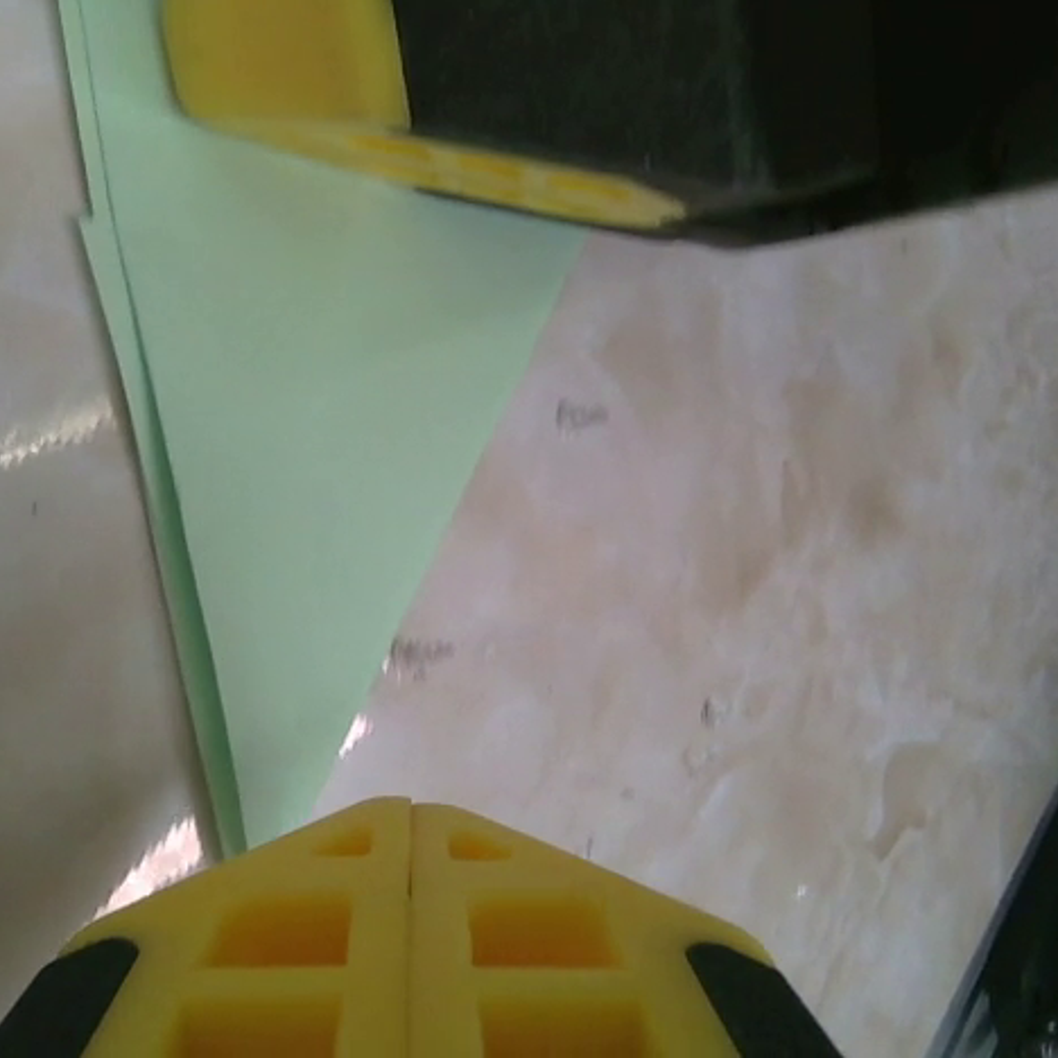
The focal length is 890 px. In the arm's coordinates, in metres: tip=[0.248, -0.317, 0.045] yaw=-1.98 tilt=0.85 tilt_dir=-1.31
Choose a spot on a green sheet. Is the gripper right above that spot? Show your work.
Green sheet: at (322, 328)
Going straight down, the gripper lands at: (255, 788)
Gap right in the image ≈ 0.009 m
Gap up in the image ≈ 0.063 m
Image right, in the arm's axes = (cos(yaw), sin(yaw)) = (cos(-1.98), sin(-1.98)) = (-0.398, -0.917)
Image up, in the arm's axes = (-sin(yaw), cos(yaw)) = (0.917, -0.398)
Move = gap right * image right + gap up * image up = 0.009 * (-0.398, -0.917) + 0.063 * (0.917, -0.398) = (0.054, -0.033) m
Target = tip + move = (0.248, -0.317) + (0.054, -0.033) = (0.302, -0.350) m
Distance to move = sqrt(0.054^2 + (-0.033)^2) = 0.063 m
Lined up (within 0.02 m)? 0.063 >= 0.02, so no
